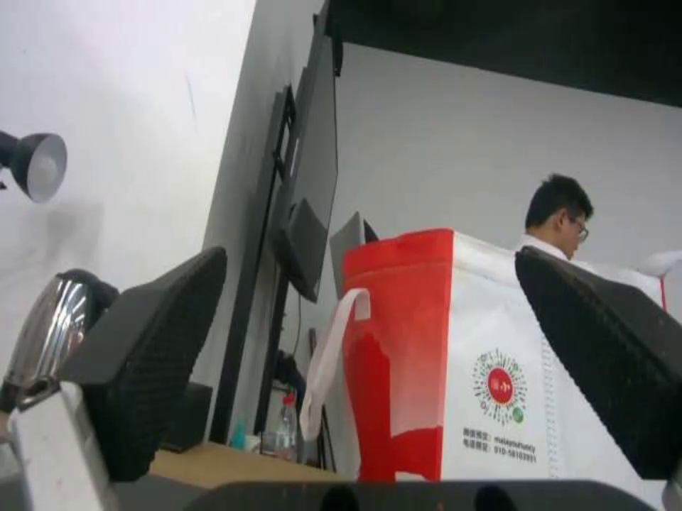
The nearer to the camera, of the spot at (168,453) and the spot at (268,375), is the spot at (168,453).
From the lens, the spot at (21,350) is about 0.769 m away.
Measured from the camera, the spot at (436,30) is 3.258 m away.
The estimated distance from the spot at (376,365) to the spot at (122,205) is 0.943 m.
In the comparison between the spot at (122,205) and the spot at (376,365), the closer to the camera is the spot at (376,365).
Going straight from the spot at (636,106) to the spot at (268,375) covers 3.617 m.
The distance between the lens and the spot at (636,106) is 3.065 m.
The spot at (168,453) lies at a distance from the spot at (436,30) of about 3.431 m.
